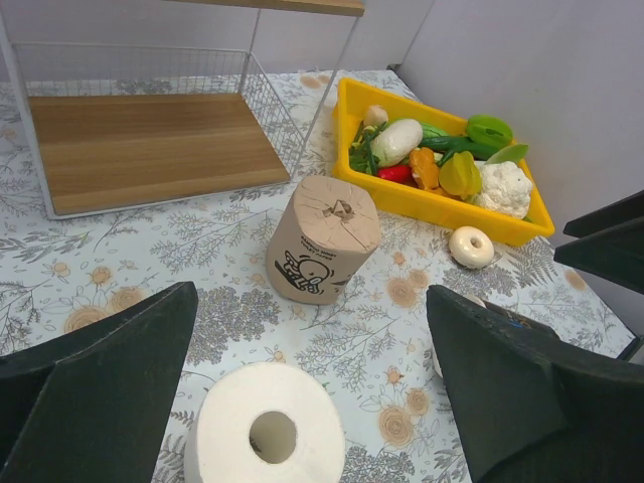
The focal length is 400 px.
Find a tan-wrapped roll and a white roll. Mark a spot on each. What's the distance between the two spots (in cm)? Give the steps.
Tan-wrapped roll: pixel (327, 233), depth ≈ 39.2 cm
White roll: pixel (267, 427), depth ≈ 28.9 cm
Difference in the image plane ≈ 15.3 cm
Depth difference = 39.2 − 28.9 = 10.3 cm
Total distance = √(difference in the image plane² + depth difference²) = √(15.3² + 10.3²) = 18.4 cm
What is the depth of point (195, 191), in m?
0.49
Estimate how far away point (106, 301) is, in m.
0.39
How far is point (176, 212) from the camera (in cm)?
47.7
